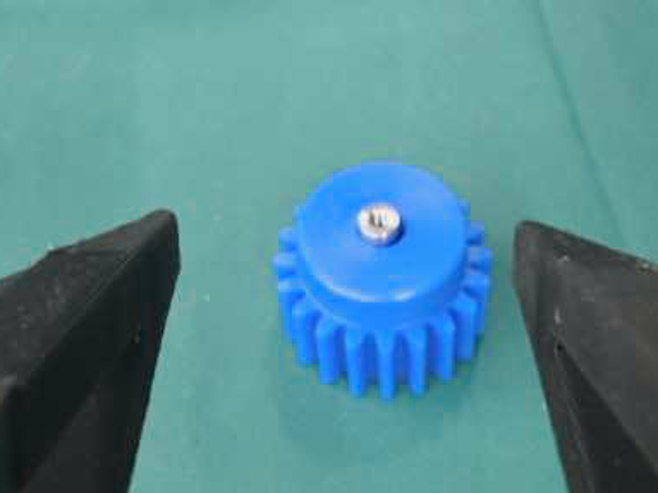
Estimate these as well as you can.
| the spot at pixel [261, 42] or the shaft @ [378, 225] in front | the shaft @ [378, 225] |
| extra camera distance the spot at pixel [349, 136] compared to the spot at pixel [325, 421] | 6.3 cm |
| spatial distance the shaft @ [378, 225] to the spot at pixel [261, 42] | 13.2 cm |
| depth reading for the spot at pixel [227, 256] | 37.1 cm |
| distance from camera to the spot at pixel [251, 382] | 34.4 cm |
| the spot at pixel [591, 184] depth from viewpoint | 38.1 cm |
